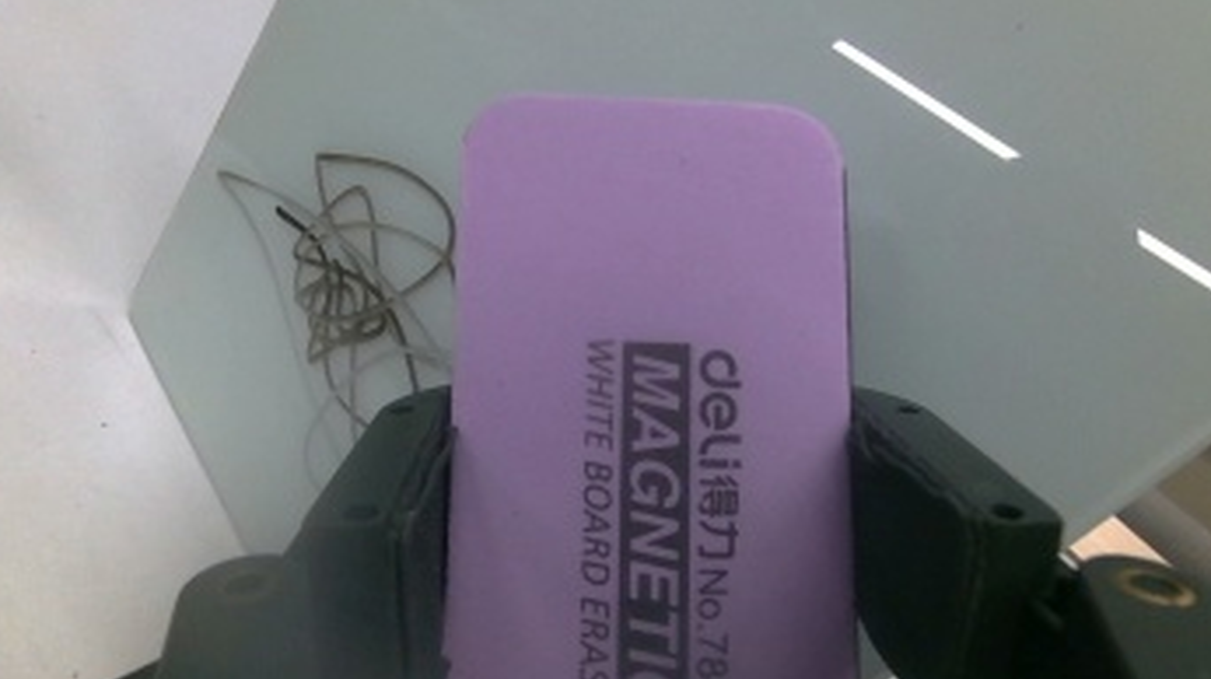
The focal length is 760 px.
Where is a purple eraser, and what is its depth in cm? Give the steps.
Pixel: (652, 638)
Edges: (456, 458), (845, 458)
Size in pixels = 845 - 456 = 389 px
Real size ~ 4.1 cm
Depth = focal length * real size / size in pixels = 760 * 4.1 / 389 = 8.0 cm
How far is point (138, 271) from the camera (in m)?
0.258
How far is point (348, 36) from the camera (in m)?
0.186
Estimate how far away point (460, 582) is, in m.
0.078
